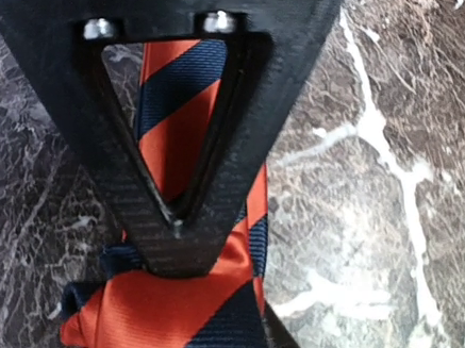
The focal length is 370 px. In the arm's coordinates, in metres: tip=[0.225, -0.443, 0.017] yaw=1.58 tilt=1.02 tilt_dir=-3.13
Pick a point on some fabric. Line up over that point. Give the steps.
Fabric: pixel (143, 322)
Where the gripper would land: (191, 315)
Error right in the image ~ -0.010 m
Error up in the image ~ -0.004 m
Image right, in the arm's axes = (cos(yaw), sin(yaw)) = (cos(1.58), sin(1.58)) = (-0.009, 1.000)
Image up, in the arm's axes = (-sin(yaw), cos(yaw)) = (-1.000, -0.009)
Move = error right * image right + error up * image up = -0.010 * (-0.009, 1.000) + (-0.004) * (-1.000, -0.009) = (0.004, -0.010) m
Target = tip + move = (0.225, -0.443) + (0.004, -0.010) = (0.229, -0.453) m
Distance to move = sqrt(0.004**2 + (-0.010)**2) = 0.011 m
Lined up to begin with (within 0.02 m)? 0.011 < 0.02, so yes
